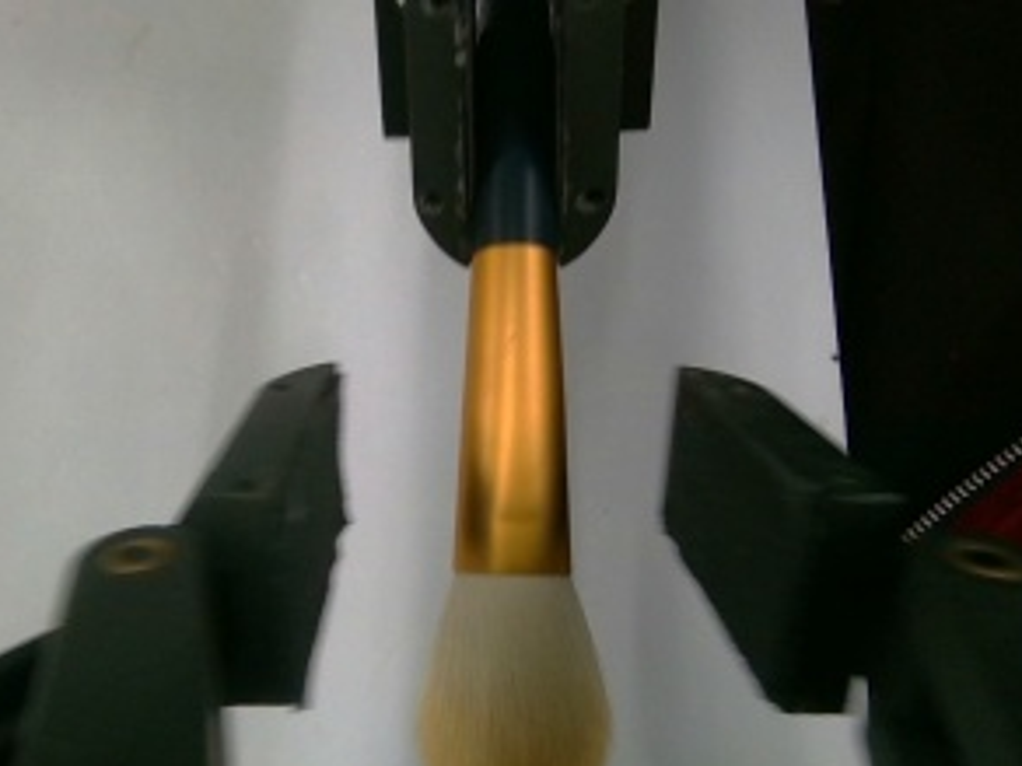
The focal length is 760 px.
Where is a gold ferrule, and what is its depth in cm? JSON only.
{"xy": [509, 494], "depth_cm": 10.1}
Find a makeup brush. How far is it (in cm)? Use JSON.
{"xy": [516, 715], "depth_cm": 9.4}
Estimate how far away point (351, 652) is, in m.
0.187
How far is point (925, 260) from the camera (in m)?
0.220
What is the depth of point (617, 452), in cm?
20.3
